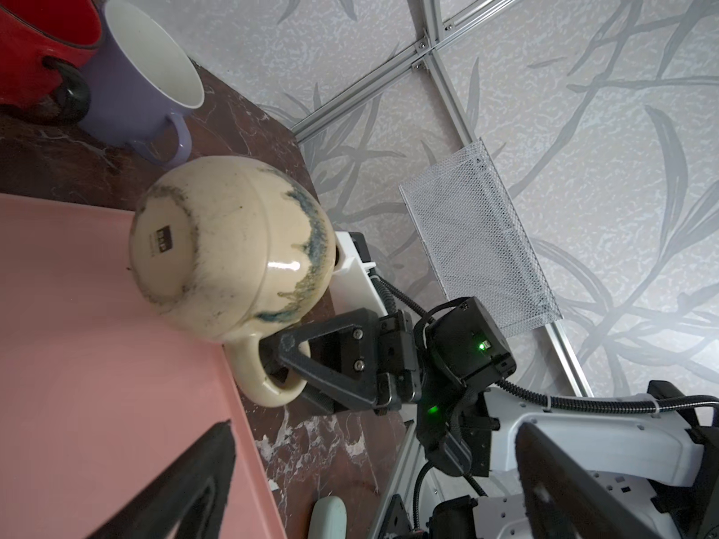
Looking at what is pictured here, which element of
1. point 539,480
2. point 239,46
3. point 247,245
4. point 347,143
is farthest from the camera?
point 347,143

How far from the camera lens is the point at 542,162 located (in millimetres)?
619

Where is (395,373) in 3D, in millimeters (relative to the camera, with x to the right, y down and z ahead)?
(27, 71, 219)

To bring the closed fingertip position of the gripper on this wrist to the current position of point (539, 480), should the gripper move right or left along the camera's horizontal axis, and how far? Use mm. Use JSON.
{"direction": "right", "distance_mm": 42}

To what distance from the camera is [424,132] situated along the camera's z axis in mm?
702

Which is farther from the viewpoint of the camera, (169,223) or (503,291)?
(503,291)

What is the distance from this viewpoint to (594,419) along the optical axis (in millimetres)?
275

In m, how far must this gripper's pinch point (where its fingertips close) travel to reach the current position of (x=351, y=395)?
0.111

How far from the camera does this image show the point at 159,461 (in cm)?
23.7

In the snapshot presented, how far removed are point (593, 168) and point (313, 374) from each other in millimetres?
692

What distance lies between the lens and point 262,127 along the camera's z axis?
24.10 inches

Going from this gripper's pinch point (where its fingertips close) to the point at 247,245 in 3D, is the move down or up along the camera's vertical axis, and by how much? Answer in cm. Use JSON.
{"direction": "up", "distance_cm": 6.1}

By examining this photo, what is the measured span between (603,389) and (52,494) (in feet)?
2.592

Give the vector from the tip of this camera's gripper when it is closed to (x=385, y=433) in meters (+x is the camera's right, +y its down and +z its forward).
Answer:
(0.046, 0.241, 0.479)

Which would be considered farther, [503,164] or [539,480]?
[503,164]

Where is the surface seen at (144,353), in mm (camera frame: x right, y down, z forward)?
(-174, 64, 257)

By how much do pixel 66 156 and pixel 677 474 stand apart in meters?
0.589

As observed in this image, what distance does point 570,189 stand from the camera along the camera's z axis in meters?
0.601

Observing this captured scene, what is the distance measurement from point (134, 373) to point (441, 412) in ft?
0.861

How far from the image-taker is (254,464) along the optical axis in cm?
29.6

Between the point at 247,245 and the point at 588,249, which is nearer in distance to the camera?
the point at 247,245

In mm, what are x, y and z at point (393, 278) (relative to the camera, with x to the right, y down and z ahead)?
(85, 22, 736)

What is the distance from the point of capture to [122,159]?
0.312 meters

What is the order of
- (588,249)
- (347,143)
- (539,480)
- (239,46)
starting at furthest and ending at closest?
1. (347,143)
2. (588,249)
3. (239,46)
4. (539,480)

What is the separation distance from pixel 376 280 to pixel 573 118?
612mm

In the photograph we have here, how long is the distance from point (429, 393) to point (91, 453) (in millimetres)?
257

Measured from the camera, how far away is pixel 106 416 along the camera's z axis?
221 mm
